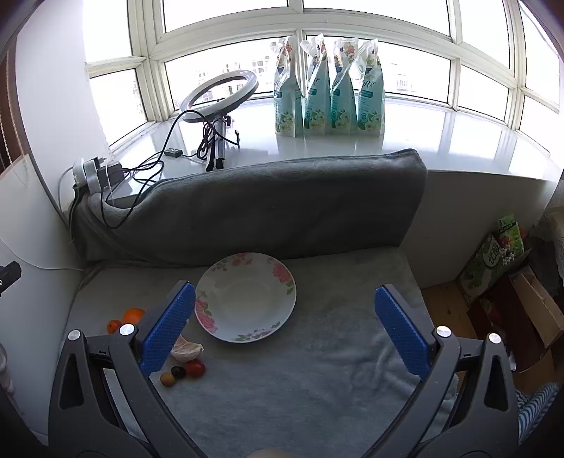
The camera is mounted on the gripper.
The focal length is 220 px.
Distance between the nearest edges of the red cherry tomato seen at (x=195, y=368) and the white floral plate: 0.050 m
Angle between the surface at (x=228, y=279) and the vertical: 64 degrees
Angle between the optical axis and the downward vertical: 47 degrees
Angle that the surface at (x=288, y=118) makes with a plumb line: 1 degree
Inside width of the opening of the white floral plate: 0.163 m
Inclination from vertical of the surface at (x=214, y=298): 62 degrees
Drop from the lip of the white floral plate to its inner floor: 0.025 m
